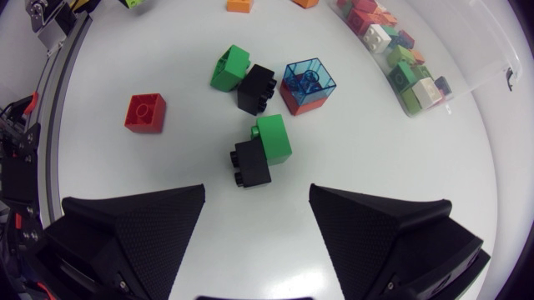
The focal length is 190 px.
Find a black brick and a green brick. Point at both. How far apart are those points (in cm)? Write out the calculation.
Black brick: pixel (255, 87), depth ≈ 14.7 cm
Green brick: pixel (231, 67), depth ≈ 15.0 cm
Gap in the image plane ≈ 2.8 cm
Depth gap = 15.0 - 14.7 = 0.3 cm
Total distance = √(gap in the image plane² + depth gap²) = √(2.8² + 0.3²) = 2.8 cm
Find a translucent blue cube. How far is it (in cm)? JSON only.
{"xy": [309, 83], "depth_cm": 14.4}
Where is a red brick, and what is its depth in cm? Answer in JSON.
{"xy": [143, 112], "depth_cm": 15.2}
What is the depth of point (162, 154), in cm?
15.6
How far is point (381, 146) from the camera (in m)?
0.17
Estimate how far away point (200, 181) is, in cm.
15.2
